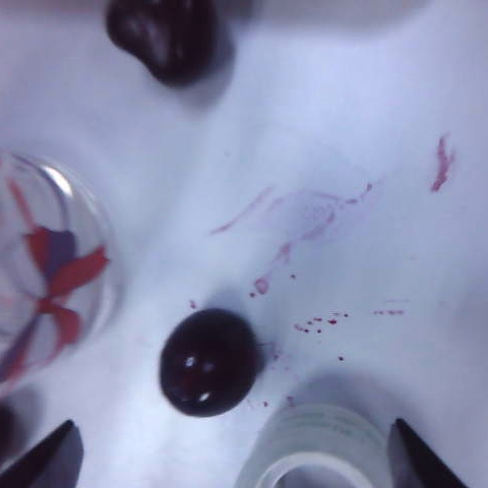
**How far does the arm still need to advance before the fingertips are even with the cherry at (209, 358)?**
Approx. 27 millimetres

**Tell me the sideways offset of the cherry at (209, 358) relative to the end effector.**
Left: 10 millimetres

